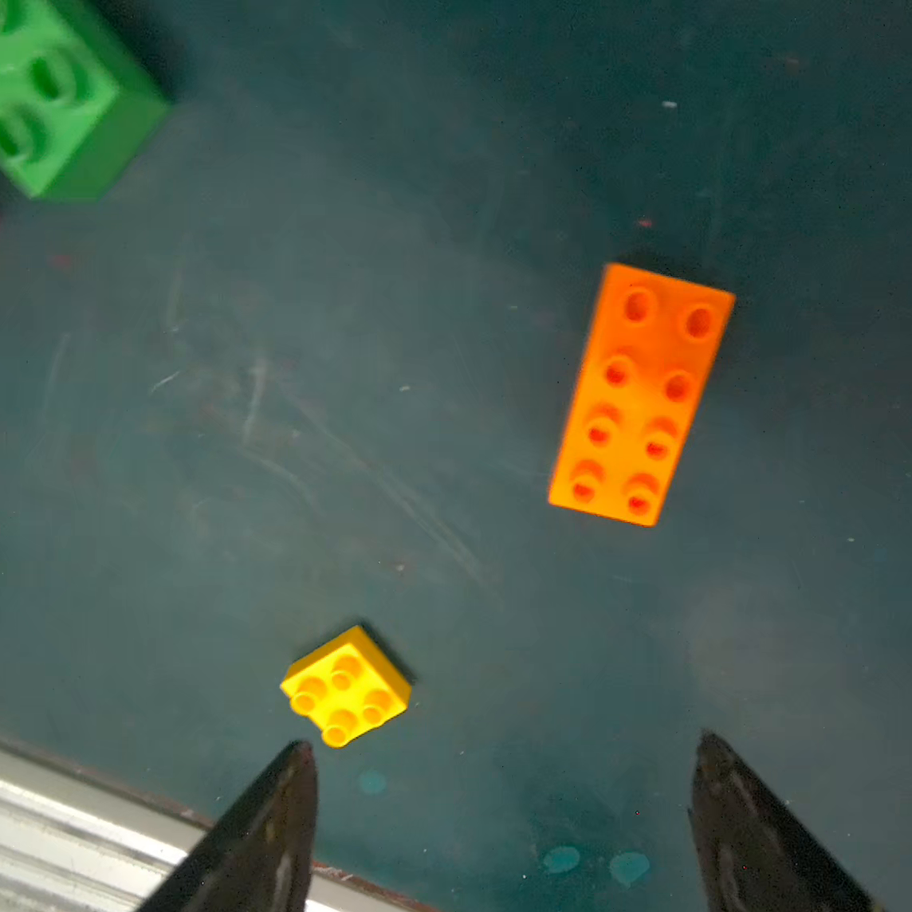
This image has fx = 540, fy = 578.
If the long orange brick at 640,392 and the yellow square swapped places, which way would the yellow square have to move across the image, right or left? right
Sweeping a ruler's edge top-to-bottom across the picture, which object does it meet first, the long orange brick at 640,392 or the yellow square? the long orange brick
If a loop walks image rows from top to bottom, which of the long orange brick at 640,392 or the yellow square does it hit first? the long orange brick
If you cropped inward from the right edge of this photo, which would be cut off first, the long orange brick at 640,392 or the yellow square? the long orange brick
